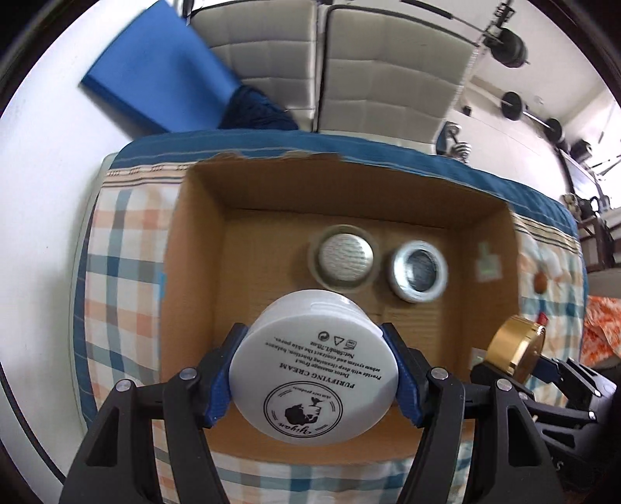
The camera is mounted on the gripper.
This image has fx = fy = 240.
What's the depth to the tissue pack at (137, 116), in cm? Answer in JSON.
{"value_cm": null}

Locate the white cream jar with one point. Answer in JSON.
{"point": [314, 372]}

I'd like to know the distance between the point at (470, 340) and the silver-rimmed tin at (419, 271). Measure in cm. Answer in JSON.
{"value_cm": 12.2}

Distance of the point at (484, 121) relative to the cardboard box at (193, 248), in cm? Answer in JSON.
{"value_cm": 211.4}

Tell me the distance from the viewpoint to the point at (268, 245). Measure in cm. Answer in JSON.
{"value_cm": 28.4}

